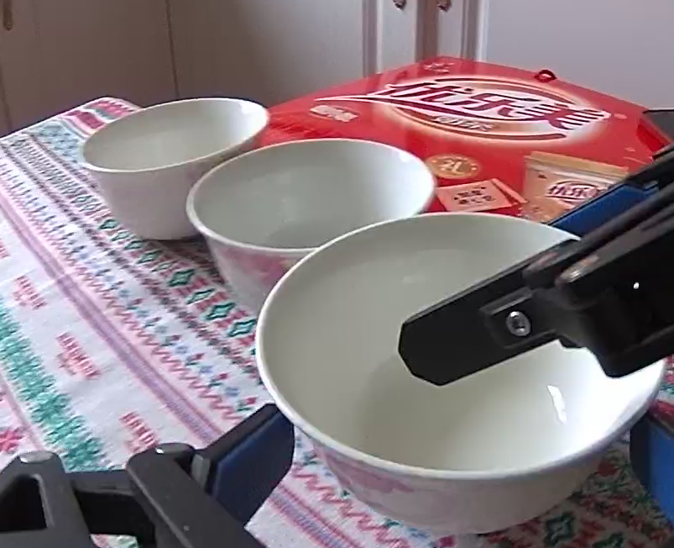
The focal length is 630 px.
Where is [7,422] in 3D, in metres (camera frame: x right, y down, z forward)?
(-0.145, 0.062, 0.239)

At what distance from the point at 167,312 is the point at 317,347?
0.485 ft

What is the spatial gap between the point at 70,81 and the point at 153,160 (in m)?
0.871

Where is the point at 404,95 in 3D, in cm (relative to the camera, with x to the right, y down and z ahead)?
(5.8, -16.4, 55.9)

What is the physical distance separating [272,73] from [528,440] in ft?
3.245

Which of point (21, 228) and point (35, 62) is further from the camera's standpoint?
point (35, 62)

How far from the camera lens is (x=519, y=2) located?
69.1 cm

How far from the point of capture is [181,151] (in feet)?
1.271

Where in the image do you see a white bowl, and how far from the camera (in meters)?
(450, 431), 0.169 meters

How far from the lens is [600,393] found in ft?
0.495

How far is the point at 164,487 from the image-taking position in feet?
0.297

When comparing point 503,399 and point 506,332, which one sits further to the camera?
point 503,399

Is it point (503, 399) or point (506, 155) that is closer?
point (503, 399)

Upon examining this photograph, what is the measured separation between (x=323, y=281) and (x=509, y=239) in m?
0.057

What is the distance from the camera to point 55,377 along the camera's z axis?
0.262 m

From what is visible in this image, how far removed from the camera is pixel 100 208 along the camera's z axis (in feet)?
1.287

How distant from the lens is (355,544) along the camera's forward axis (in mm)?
187

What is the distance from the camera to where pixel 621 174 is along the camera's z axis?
424 millimetres
